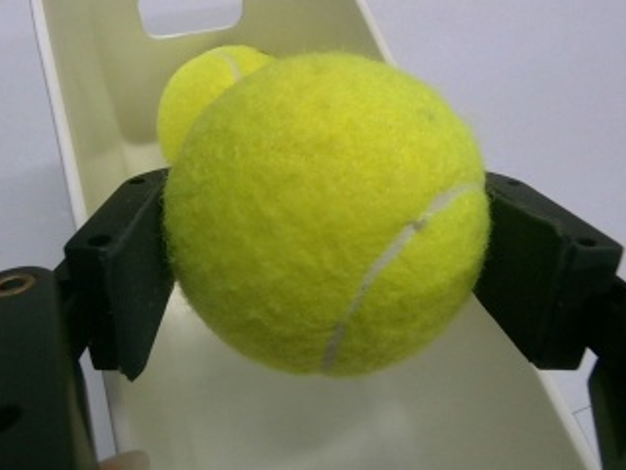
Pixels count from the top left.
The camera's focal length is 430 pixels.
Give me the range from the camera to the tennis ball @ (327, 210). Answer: 0.058 metres.
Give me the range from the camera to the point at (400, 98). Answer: 0.063 metres.
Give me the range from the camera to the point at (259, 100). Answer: 0.063 metres.
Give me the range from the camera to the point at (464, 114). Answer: 0.246 metres.
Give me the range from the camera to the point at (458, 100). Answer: 0.248 metres.
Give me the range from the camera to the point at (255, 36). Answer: 0.181 metres.
